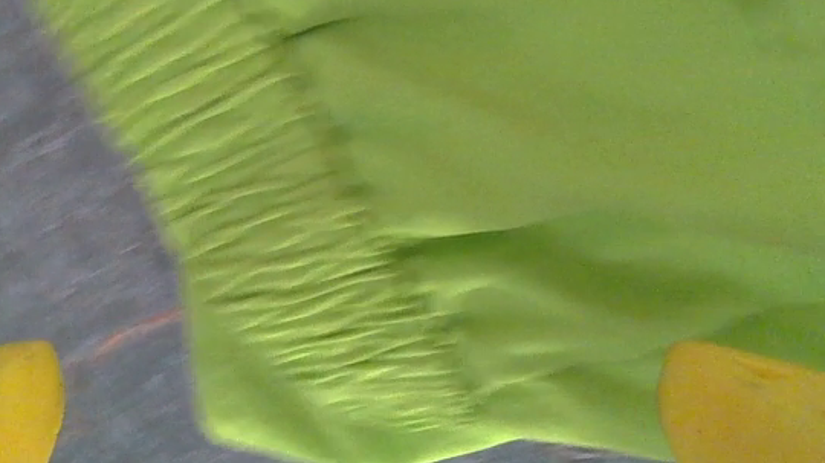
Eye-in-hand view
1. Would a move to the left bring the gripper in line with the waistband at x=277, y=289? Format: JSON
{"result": true}
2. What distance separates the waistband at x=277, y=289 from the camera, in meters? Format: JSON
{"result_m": 0.139}
